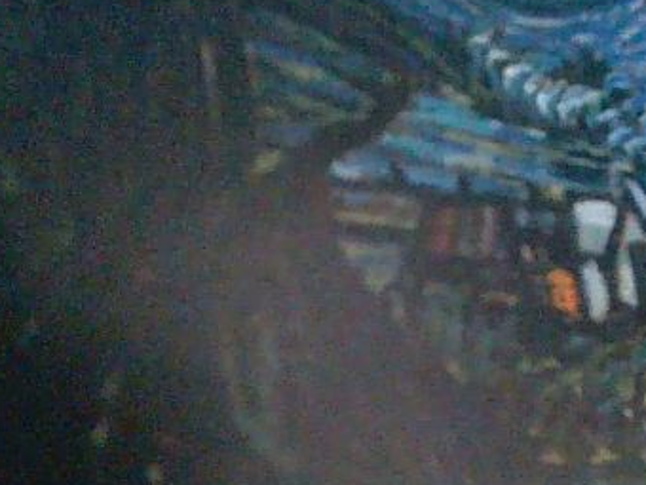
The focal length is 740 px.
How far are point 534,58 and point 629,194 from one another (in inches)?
0.51

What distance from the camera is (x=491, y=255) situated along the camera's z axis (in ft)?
0.165

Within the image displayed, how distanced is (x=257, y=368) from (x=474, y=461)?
0.049 ft

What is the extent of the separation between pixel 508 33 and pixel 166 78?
2.6 centimetres

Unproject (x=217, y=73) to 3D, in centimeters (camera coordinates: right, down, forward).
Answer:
(-0.6, -1.0, 4.8)

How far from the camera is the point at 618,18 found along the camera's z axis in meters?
0.061

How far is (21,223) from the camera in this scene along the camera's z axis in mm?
42

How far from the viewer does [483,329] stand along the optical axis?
4.8cm

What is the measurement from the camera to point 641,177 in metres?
0.057

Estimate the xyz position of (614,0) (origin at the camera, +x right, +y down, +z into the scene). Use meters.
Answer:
(0.025, -0.020, 0.062)

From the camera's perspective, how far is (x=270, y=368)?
0.043 meters

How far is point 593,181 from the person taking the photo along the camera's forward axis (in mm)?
55

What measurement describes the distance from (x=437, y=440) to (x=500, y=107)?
0.081ft

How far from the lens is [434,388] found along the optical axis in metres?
0.046

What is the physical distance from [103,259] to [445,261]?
0.021 m

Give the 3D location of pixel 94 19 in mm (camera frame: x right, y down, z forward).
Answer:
(-13, -13, 46)

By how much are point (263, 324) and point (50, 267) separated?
12mm

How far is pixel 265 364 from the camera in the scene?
43 millimetres
